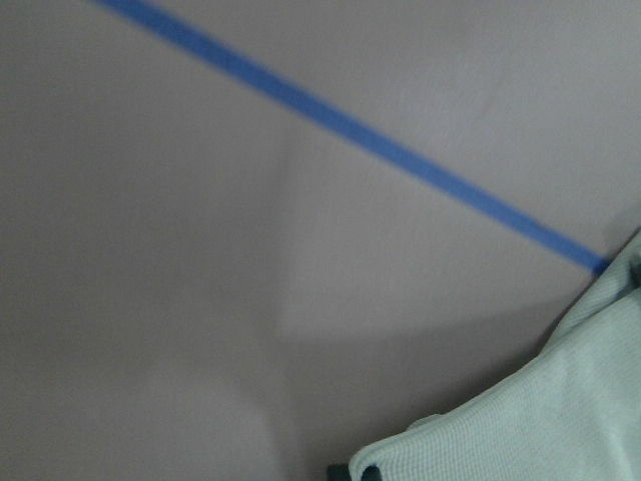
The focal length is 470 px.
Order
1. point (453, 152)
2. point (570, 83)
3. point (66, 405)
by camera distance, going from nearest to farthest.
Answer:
point (66, 405), point (453, 152), point (570, 83)

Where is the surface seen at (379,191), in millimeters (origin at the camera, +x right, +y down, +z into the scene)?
(26, -23, 210)

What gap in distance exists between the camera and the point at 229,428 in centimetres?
18.7

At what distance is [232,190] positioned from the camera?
190 millimetres

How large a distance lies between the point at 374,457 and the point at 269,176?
0.399 feet

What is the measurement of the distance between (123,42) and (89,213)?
6.7 centimetres

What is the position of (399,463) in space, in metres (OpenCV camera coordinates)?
(0.032, 0.091, 0.192)

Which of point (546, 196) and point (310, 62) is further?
point (546, 196)

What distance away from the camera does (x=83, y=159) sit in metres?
0.174

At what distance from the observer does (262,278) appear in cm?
19.3

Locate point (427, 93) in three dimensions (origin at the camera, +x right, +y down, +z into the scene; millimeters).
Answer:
(50, -70, 218)

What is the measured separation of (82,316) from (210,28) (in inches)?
4.84

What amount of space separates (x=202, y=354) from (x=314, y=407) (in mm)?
53

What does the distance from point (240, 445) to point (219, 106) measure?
0.137m

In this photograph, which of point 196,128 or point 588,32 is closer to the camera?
point 196,128

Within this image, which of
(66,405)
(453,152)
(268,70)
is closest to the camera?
(66,405)

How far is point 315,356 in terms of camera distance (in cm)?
19.9

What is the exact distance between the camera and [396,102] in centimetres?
21.3

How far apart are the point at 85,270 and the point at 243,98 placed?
91 millimetres

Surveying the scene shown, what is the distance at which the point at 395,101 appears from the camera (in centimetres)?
21.3

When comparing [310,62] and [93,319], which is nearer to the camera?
[93,319]

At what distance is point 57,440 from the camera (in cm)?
16.9

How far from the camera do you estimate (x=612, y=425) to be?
0.803ft
